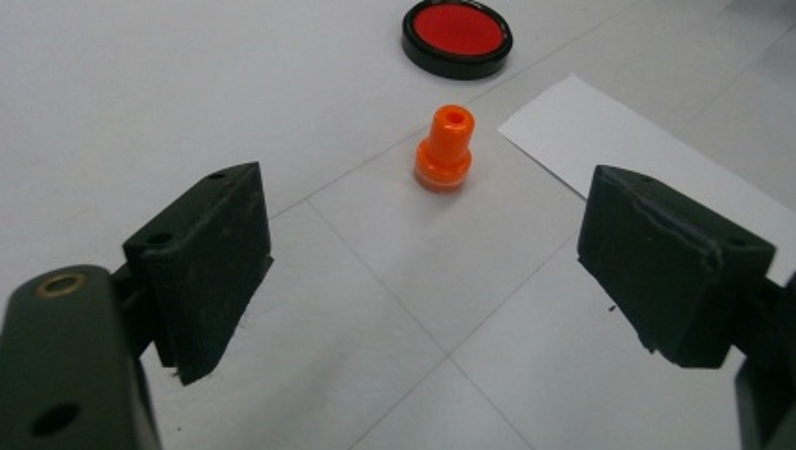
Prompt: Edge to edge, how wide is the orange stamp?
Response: The true width of the orange stamp is 0.024 m.

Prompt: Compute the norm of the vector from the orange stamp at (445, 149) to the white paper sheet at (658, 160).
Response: The distance from the orange stamp to the white paper sheet is 0.128 m.

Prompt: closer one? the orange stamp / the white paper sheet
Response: Of the orange stamp and the white paper sheet, nearest the camera position is the orange stamp.

